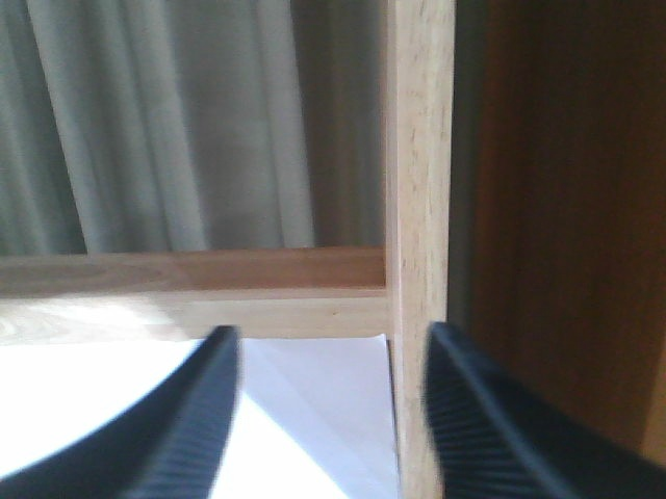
**Question:** How far do the fingertips need to slide left or right to match up with the post at (x=423, y=156), in centimeters? Positive means left.
**Answer:** -3.0

**Question:** After going 3 cm forward, am I still short of the post at (x=423, y=156)? Yes or no?
**Answer:** yes

